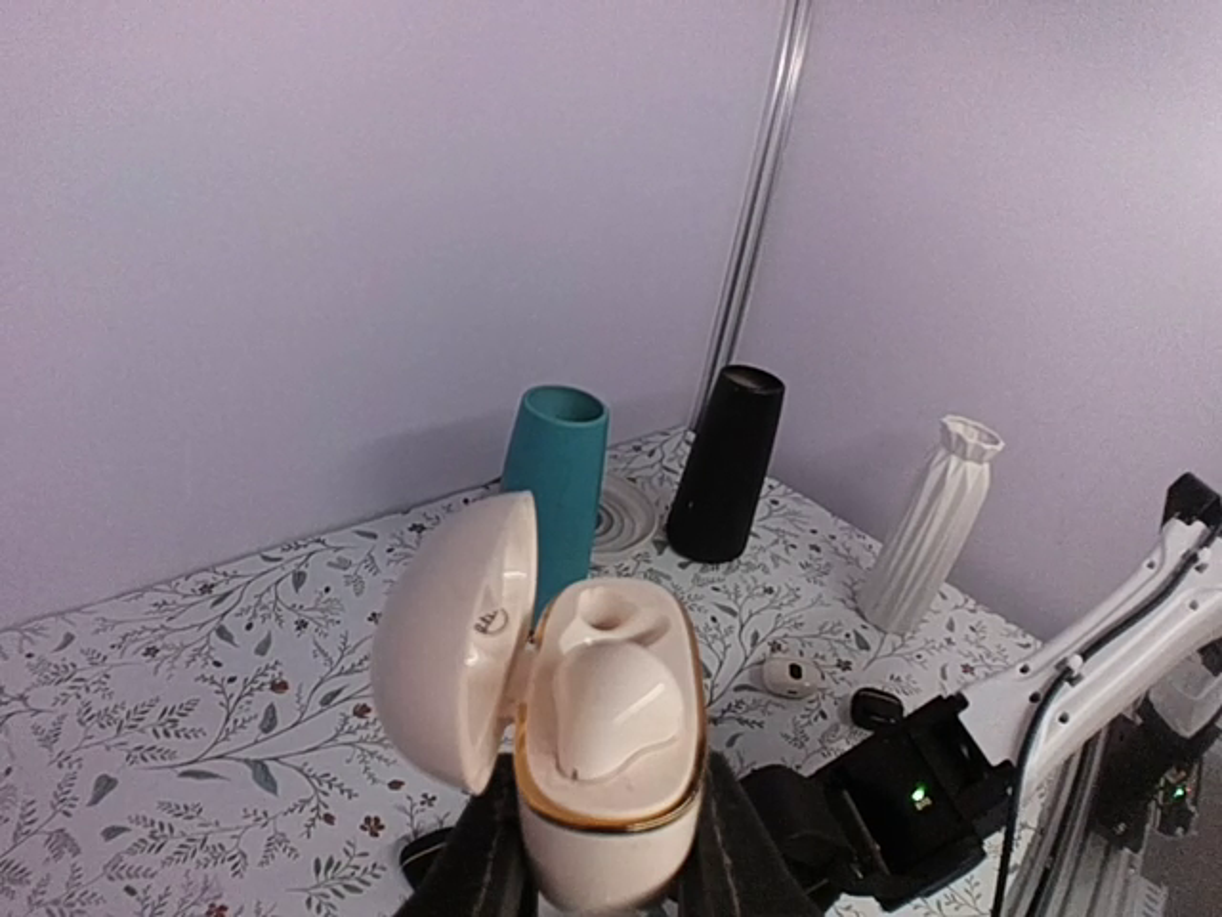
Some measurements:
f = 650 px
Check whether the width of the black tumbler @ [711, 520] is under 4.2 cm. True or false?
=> False.
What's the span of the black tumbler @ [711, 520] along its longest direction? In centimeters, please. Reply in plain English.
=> The estimate for the length of the black tumbler @ [711, 520] is 22.2 cm.
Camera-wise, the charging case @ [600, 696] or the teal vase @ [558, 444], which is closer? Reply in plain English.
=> Of the charging case @ [600, 696] and the teal vase @ [558, 444], the one in front from the camera's view is the charging case.
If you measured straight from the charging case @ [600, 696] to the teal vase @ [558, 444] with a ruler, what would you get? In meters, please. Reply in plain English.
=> The charging case @ [600, 696] and the teal vase @ [558, 444] sit about 0.429 m from each other.
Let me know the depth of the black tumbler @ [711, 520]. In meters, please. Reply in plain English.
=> The black tumbler @ [711, 520] lies at roughly 0.698 m from the camera.
